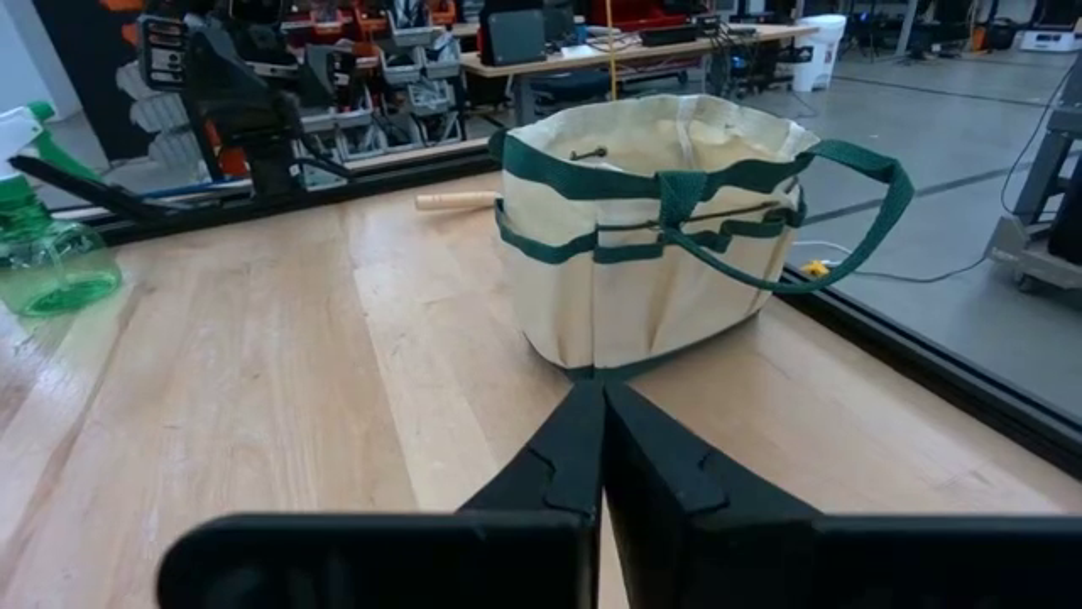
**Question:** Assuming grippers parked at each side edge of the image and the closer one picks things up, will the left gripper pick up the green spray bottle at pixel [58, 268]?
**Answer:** yes

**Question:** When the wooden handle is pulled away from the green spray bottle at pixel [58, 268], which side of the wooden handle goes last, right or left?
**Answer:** left

